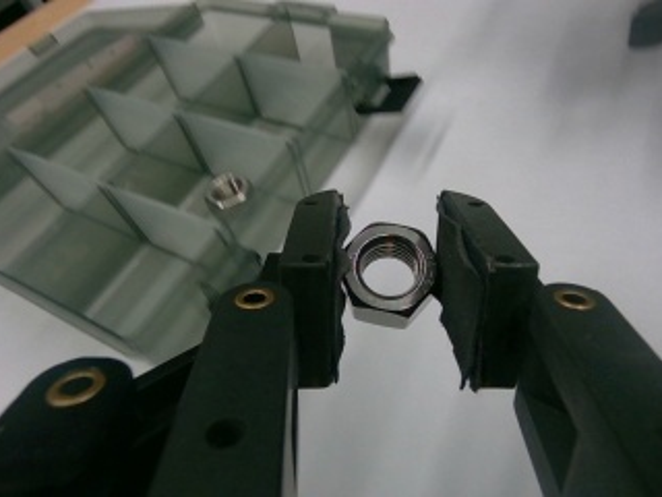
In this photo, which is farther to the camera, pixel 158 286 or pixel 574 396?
pixel 158 286

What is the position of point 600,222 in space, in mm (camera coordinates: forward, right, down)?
(186, 117, -11)

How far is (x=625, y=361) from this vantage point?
0.190 feet

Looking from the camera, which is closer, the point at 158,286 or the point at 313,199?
the point at 313,199

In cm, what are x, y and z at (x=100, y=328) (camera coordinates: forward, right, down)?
(14.8, -7.4, 2.6)

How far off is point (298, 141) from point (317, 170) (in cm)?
2.7

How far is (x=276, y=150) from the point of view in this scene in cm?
19.4

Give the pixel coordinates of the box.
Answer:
(129,156)

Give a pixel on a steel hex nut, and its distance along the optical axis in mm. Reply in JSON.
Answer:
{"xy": [377, 307], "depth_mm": 91}

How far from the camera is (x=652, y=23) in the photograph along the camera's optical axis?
0.173 metres

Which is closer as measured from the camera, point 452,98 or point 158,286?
point 158,286

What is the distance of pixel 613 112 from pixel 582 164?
4.4 cm

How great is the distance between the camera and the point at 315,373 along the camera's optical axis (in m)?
0.082

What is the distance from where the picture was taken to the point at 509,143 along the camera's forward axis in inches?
8.76

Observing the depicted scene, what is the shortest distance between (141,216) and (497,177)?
16.2 cm

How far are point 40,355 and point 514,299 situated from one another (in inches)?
7.83

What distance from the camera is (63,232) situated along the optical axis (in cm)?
23.6

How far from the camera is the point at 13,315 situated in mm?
212

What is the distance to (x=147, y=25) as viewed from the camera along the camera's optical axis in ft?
1.180
